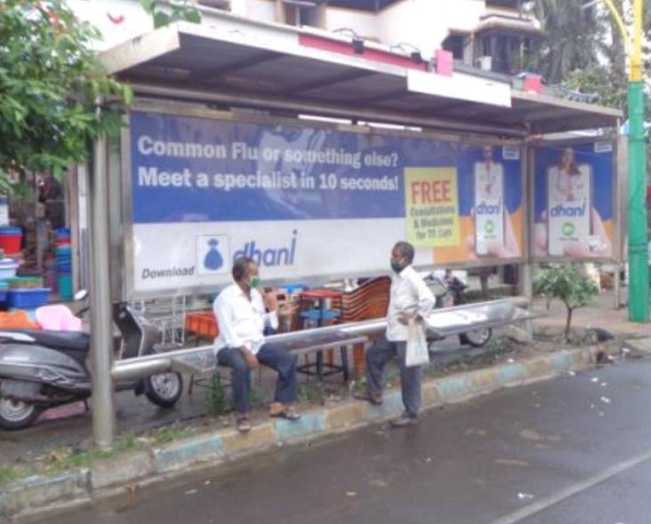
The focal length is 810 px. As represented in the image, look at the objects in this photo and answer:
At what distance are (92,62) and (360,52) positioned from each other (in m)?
10.1

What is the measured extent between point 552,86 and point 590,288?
15.5 metres

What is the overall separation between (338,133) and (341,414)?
9.22ft

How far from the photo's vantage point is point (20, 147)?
532cm

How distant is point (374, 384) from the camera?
743 centimetres

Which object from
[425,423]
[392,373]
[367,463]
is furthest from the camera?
[392,373]

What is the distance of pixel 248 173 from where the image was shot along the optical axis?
24.4 ft

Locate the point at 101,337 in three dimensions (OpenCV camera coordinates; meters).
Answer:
(-1.69, 0.58, 6.34)

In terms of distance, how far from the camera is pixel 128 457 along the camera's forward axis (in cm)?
592

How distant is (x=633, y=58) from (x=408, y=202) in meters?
5.62

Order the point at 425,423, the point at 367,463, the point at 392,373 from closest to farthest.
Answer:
the point at 367,463 < the point at 425,423 < the point at 392,373

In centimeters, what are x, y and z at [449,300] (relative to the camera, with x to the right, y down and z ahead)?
(177, 54, 1146)

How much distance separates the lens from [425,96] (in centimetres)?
808

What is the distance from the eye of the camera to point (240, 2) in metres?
21.1

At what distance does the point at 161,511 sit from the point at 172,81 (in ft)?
11.7

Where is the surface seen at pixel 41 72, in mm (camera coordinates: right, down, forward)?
(-1793, -1201, 5341)

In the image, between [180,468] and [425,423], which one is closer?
[180,468]

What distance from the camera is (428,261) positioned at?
9130 mm

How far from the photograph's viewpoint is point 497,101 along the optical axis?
786cm

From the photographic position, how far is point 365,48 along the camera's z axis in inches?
629

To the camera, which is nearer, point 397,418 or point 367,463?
point 367,463

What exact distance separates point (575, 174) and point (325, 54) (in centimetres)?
471
